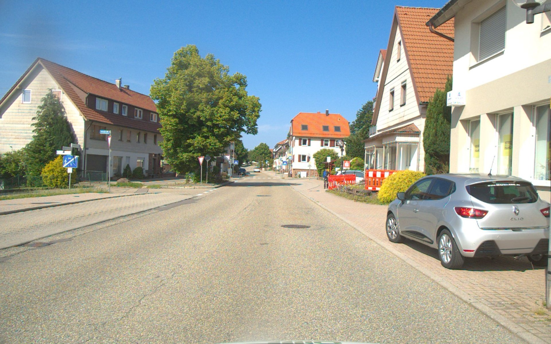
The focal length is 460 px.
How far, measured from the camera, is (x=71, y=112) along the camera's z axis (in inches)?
1716

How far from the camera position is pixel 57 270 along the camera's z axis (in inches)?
276

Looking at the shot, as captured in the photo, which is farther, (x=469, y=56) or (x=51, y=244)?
(x=469, y=56)

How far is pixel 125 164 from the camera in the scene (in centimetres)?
5113

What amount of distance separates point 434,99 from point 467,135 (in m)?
4.92

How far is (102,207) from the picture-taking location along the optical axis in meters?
17.3

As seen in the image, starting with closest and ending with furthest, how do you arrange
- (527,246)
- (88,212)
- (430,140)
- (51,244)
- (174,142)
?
1. (527,246)
2. (51,244)
3. (88,212)
4. (430,140)
5. (174,142)

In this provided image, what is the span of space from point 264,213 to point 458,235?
10119 millimetres

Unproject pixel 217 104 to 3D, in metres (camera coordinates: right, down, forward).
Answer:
(-5.39, -5.35, 40.18)

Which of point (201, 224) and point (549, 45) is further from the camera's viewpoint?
point (201, 224)

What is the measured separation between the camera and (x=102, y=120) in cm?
4551

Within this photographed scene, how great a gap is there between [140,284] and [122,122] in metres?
46.5

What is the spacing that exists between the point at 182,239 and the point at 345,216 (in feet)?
22.4

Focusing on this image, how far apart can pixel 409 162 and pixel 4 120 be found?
129 ft

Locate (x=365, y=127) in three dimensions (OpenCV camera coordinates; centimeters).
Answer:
(1118, -521, 6044)

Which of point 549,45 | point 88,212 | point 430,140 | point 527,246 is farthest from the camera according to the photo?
point 430,140

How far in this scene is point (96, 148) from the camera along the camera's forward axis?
45.3m

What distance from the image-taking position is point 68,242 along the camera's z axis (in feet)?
31.6

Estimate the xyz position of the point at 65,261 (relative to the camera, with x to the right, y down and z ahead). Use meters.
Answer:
(-3.50, 1.44, 7.55)

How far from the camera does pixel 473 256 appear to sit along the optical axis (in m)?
6.92

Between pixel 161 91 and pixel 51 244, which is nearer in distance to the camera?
pixel 51 244

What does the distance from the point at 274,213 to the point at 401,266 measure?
950cm

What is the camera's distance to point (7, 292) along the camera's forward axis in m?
5.76
